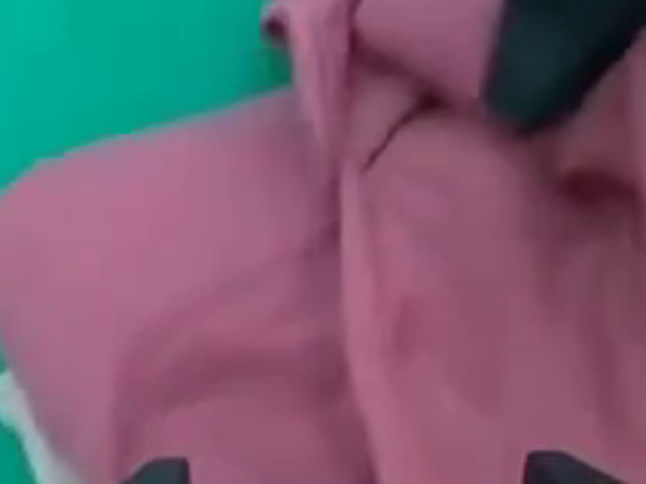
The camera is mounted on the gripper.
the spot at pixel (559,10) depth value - 6.3 inches
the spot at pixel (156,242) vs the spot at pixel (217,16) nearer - the spot at pixel (156,242)
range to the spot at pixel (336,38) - 7.5 inches
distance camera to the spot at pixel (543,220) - 7.1 inches
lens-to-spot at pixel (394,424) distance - 6.5 inches
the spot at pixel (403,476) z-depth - 6.3 inches
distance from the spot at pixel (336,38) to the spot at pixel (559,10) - 1.8 inches
